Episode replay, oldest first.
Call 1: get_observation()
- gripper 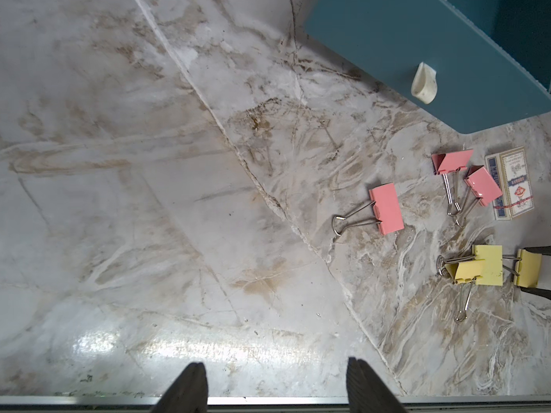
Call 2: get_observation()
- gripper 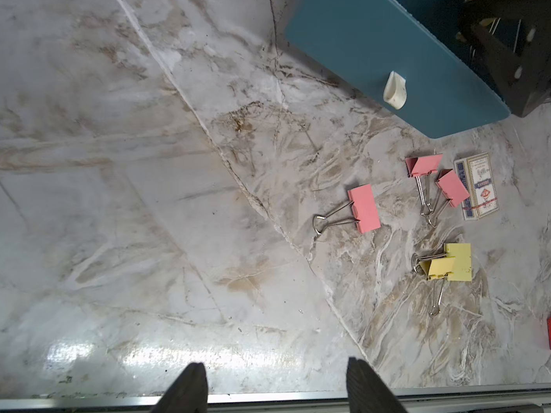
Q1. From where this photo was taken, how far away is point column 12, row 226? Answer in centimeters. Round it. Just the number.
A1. 19

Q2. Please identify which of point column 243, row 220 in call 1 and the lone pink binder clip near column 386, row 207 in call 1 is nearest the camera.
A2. point column 243, row 220 in call 1

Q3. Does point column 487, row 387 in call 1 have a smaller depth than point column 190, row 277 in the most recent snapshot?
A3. No

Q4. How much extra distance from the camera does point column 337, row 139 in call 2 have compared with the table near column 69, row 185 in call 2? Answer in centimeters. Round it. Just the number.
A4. 11

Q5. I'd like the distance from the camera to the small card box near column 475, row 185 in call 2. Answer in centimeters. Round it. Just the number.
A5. 39

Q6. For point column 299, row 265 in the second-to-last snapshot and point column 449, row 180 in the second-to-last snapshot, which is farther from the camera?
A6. point column 449, row 180 in the second-to-last snapshot

